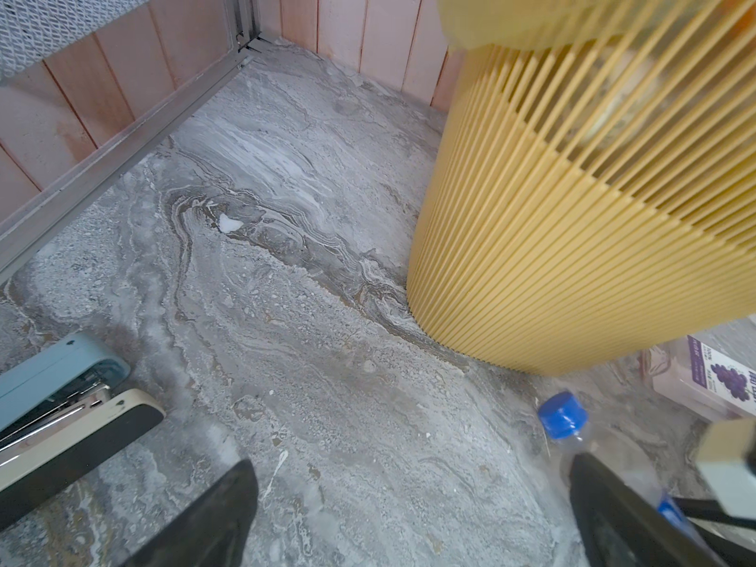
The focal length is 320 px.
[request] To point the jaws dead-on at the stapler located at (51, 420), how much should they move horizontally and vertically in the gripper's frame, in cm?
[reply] Move 20.5 centimetres left and 5.5 centimetres down.
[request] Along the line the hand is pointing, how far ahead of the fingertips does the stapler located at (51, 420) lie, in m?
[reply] 0.073 metres more.
